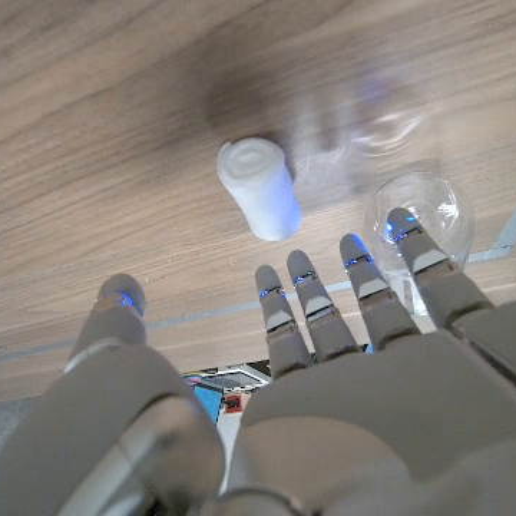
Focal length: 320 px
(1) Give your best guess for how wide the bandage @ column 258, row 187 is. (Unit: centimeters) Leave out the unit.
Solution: 3.3
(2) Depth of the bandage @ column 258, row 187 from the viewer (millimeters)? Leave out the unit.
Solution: 158
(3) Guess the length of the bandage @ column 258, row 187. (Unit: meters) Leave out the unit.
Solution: 0.057
